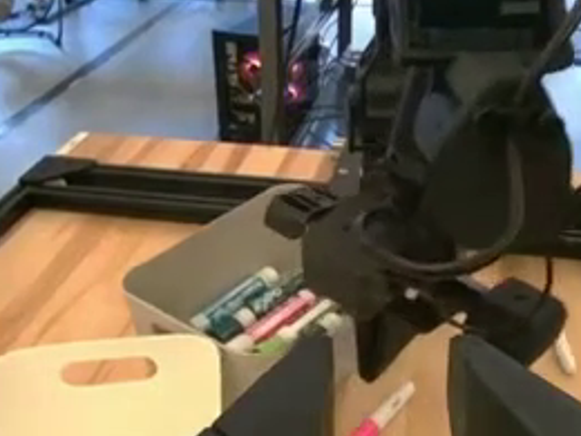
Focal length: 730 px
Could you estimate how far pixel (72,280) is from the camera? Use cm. 65.1 centimeters
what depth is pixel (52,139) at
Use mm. 3061 millimeters
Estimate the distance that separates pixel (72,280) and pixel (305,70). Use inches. 83.3 inches
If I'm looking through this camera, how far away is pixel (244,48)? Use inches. 101.4 inches
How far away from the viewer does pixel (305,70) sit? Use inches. 105.0 inches
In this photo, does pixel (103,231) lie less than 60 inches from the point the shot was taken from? yep
